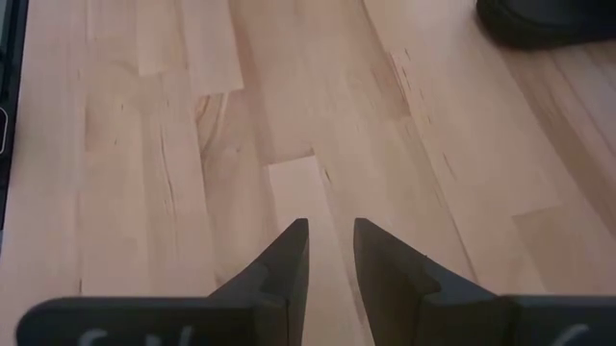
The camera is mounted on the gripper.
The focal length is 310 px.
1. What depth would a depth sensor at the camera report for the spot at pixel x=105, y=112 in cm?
Approximately 27.1 centimeters
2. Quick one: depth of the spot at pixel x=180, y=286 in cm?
Approximately 21.9 centimeters
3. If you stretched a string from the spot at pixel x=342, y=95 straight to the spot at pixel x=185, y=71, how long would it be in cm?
Approximately 14.7 centimeters
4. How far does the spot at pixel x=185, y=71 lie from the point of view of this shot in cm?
Approximately 28.9 centimeters
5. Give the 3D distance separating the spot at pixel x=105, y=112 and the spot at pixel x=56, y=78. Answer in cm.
Approximately 6.6 centimeters
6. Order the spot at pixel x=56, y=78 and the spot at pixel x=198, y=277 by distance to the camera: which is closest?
The spot at pixel x=198, y=277
